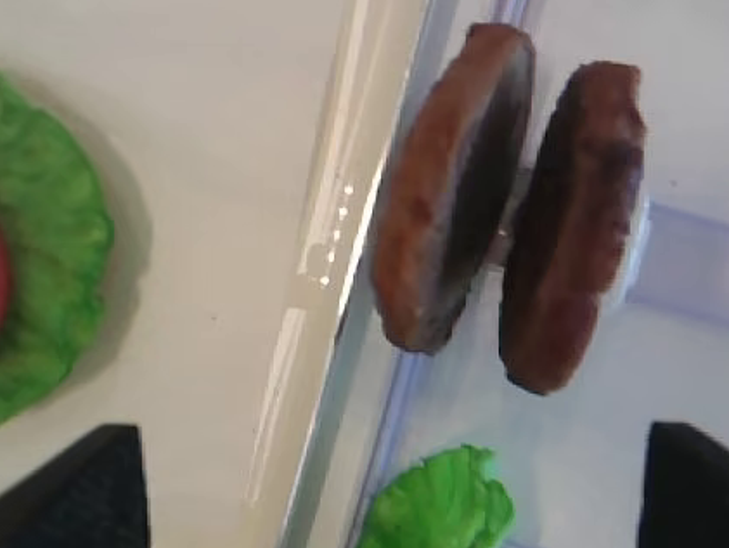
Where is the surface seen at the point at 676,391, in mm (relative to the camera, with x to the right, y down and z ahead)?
(107, 40, 287)

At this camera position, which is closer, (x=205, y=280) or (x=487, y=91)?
(x=487, y=91)

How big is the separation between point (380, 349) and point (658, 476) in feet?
0.600

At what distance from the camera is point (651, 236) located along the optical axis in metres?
0.282

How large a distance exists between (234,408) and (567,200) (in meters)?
0.149

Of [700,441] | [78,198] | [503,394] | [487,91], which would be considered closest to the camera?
[700,441]

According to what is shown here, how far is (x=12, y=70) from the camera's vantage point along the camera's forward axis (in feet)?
0.946

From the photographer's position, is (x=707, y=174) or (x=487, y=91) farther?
(x=707, y=174)

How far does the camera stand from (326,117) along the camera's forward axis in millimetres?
283

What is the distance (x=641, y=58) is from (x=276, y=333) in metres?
0.152

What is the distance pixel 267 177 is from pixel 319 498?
0.371 feet

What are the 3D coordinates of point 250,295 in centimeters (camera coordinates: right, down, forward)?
(-3.9, 0.7, 29.0)

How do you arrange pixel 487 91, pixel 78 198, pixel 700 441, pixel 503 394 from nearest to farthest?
1. pixel 700 441
2. pixel 487 91
3. pixel 78 198
4. pixel 503 394

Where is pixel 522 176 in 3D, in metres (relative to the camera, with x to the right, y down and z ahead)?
(0.051, -0.032, 0.276)

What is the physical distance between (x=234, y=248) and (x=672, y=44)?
0.160m

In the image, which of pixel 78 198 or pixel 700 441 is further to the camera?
pixel 78 198

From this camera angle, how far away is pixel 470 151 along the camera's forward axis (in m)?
0.195

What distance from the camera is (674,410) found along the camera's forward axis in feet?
0.943

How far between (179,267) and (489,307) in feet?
0.350

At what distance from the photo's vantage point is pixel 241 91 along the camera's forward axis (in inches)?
11.19

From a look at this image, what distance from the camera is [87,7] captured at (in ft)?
0.936

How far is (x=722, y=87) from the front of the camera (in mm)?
277

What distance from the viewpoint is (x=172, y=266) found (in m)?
0.291
